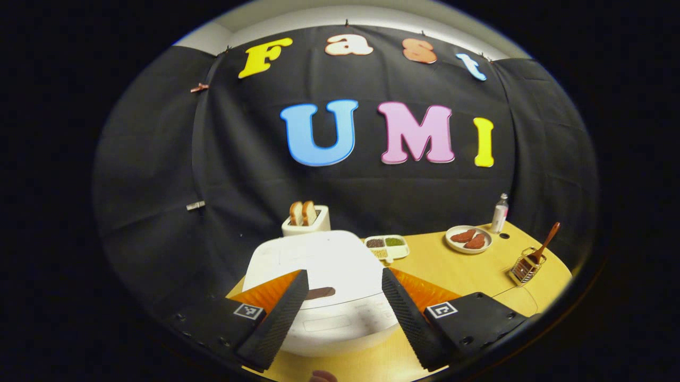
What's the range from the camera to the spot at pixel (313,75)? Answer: About 57.2 cm
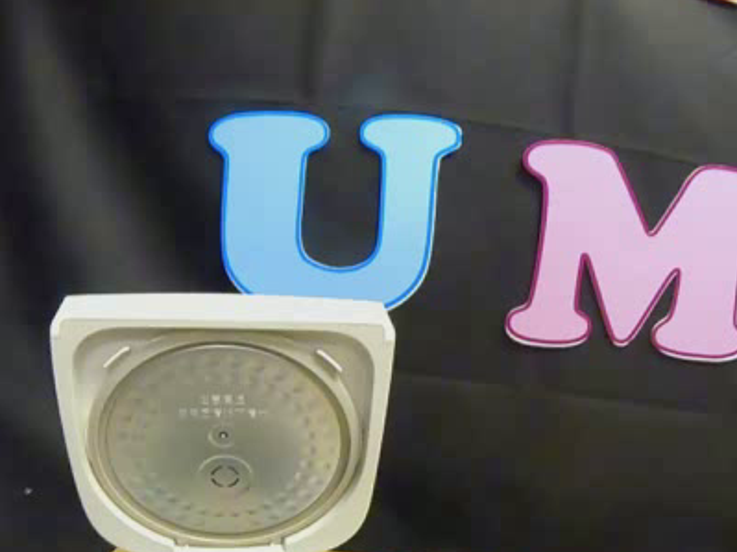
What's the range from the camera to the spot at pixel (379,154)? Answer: About 74.4 cm
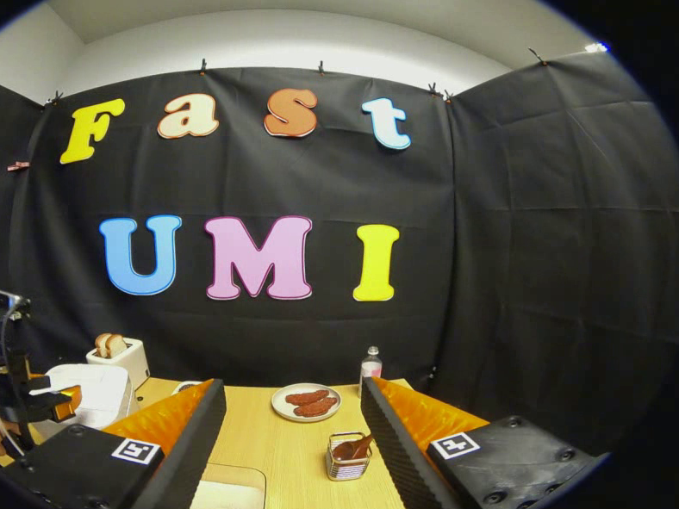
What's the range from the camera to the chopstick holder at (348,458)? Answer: About 38.7 cm
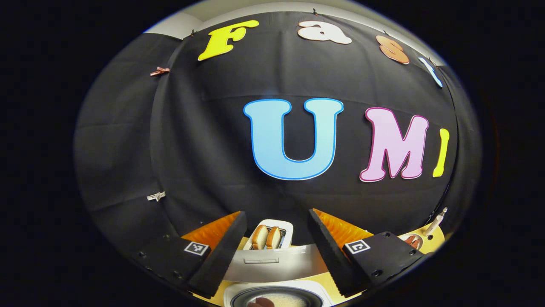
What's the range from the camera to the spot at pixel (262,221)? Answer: About 47.8 cm
